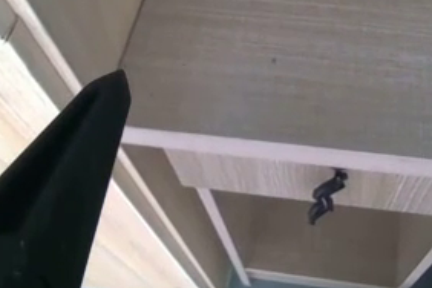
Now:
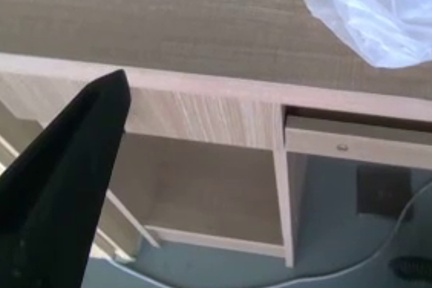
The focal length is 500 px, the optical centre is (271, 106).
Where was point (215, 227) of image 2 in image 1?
[318, 268]
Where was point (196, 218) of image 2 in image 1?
[298, 259]
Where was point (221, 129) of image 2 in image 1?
out of view
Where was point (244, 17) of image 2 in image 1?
out of view
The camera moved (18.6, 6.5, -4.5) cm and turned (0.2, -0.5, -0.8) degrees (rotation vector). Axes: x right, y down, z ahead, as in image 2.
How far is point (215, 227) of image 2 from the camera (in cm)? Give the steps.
Match in image 1: (318, 268)
Lens distortion: small
With the camera's turn undone = (318, 268) rotated by (-0.2, 0.5, 0.8) degrees = (320, 271)
Shift in x = 320 - 215 = 105 px
Pixels from centre = 320 - 271 = 49 px
Depth = (focal length × move right - pixels from centre × move ahead) / shift = (500 × 18.6 - 49 × (-4.5)) / 105 = (9300 - (-220.5)) / 105 = 9520.5 / 105 = 90.7 cm
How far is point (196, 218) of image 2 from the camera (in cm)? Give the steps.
Match in image 1: (298, 259)
Lens distortion: small
With the camera's turn undone = (298, 259) rotated by (-0.2, 0.5, 0.8) degrees = (300, 261)
Shift in x = 300 - 196 = 104 px
Pixels from centre = 300 - 271 = 29 px
Depth = (focal length × move right - pixels from centre × move ahead) / shift = (500 × 18.6 - 29 × (-4.5)) / 104 = (9300 - (-130.5)) / 104 = 9430.5 / 104 = 90.7 cm
